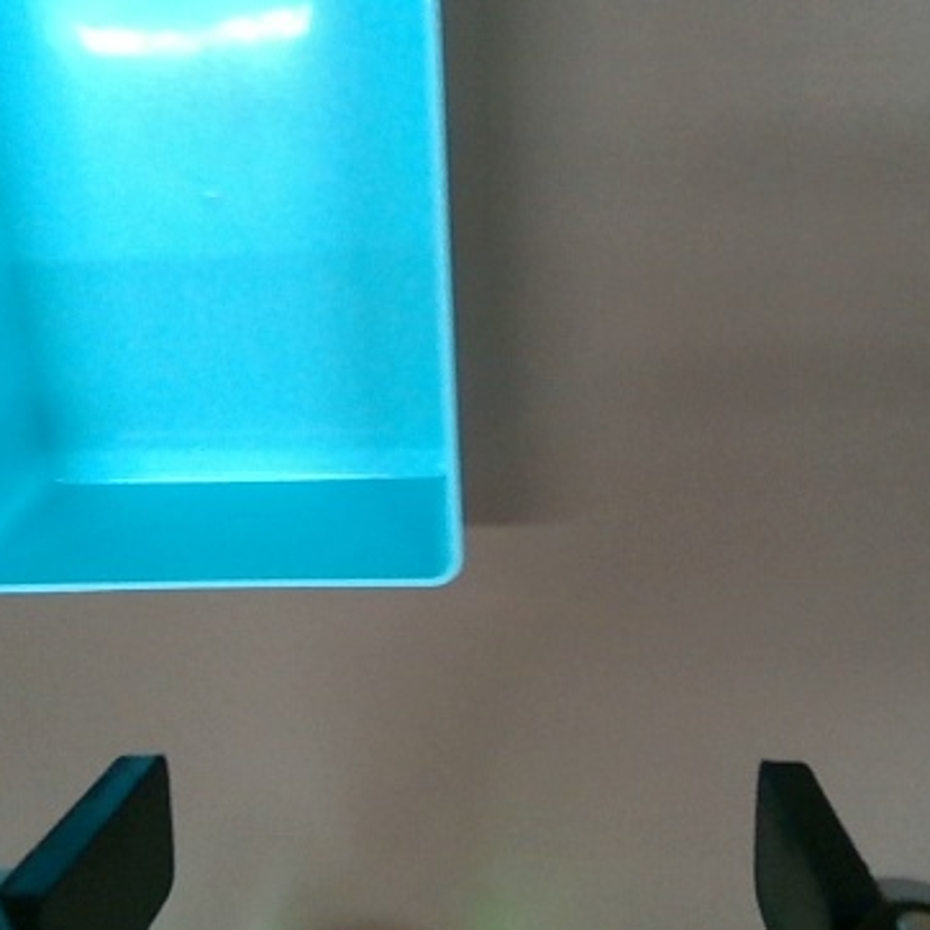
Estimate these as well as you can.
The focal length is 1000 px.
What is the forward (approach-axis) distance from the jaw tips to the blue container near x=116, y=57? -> Approximately 316 mm.
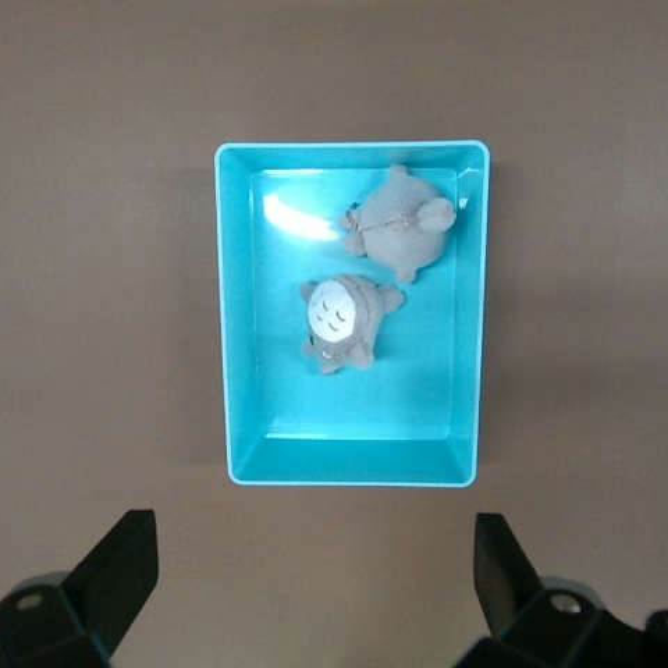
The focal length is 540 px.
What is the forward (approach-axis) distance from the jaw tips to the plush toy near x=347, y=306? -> Approximately 367 mm.
